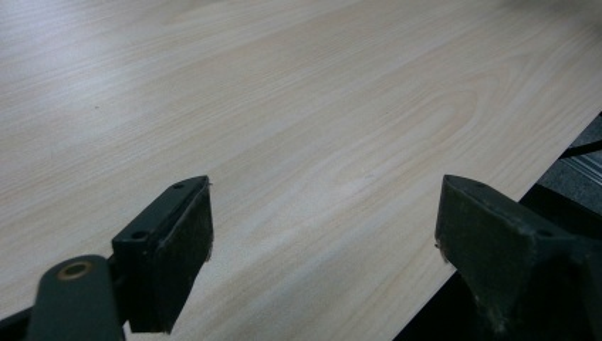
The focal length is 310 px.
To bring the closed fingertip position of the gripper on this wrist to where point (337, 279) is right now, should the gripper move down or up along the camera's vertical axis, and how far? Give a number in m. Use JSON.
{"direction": "down", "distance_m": 0.039}

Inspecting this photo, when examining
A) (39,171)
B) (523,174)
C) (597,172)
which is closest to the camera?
(39,171)

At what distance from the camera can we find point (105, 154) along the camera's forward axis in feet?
0.508

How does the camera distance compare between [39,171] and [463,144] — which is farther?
[463,144]

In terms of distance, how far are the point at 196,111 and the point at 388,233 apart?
12.4cm

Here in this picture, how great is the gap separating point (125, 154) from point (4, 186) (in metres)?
0.051

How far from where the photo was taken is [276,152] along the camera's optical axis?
16.6cm

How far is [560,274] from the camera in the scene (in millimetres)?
62

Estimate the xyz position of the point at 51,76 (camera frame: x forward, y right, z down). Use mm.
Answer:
(183, -149, -57)

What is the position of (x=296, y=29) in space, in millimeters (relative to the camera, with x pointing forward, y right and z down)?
(235, -4, -108)

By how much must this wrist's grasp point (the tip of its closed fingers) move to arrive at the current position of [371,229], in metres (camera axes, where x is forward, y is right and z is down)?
(0.032, 0.024, 0.020)

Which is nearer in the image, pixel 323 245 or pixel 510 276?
pixel 510 276

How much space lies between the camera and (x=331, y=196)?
0.154 m

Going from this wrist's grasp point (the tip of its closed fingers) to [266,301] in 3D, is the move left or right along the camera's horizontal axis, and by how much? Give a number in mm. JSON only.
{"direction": "left", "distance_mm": 24}

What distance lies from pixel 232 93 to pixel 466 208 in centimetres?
14.8

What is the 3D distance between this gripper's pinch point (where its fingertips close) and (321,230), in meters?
0.036

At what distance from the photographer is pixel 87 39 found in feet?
0.675

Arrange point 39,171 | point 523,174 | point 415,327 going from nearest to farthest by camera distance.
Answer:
point 415,327 → point 39,171 → point 523,174

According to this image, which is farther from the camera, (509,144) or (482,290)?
(509,144)

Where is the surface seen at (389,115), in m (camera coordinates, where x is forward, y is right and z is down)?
(0.191, 0.055, -0.034)

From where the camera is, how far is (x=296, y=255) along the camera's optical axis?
5.33 inches

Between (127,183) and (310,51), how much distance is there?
148 mm

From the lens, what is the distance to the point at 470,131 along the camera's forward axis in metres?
0.190

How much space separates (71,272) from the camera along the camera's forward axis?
0.198ft

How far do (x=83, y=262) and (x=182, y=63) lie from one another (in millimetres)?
166

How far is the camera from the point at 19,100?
0.169 meters

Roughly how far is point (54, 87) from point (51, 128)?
3.3 centimetres
